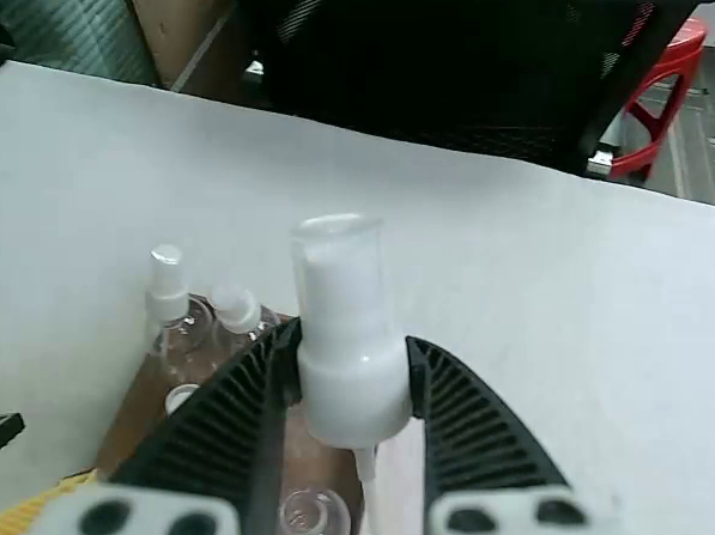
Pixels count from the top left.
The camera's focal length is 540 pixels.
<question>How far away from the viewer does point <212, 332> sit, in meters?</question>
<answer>About 0.328 m</answer>
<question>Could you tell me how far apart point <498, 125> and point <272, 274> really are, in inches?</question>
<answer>About 13.0 in</answer>
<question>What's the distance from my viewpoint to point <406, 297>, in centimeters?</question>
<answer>About 46.5 cm</answer>
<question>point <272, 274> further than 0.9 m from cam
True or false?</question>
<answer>False</answer>
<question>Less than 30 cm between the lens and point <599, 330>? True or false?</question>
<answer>False</answer>
